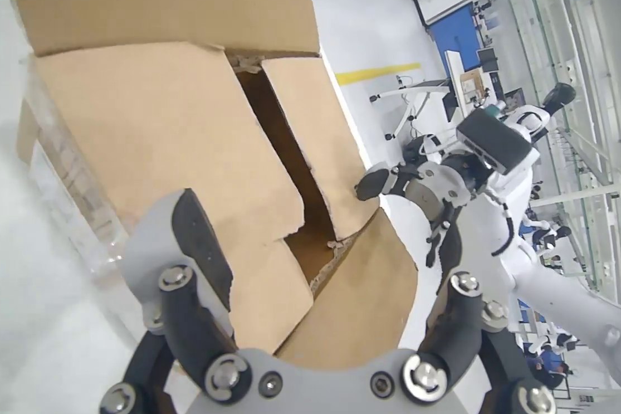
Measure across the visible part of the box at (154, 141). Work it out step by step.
Real size ≈ 30.7 cm
Opposite edges: (38, 185), (328, 77)
Size in the image = √((328 − 38)² + (185 − 77)²) = 309 px
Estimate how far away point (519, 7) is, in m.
4.455
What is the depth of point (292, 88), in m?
0.290
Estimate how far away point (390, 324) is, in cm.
30.9
